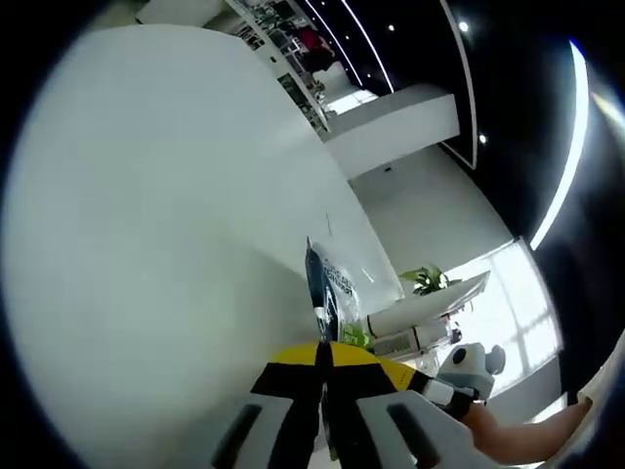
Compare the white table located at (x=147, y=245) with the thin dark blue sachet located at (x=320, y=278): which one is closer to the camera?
white table
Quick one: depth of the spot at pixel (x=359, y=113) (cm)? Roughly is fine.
232
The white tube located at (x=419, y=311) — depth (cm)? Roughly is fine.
20
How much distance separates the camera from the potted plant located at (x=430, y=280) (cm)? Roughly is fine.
100
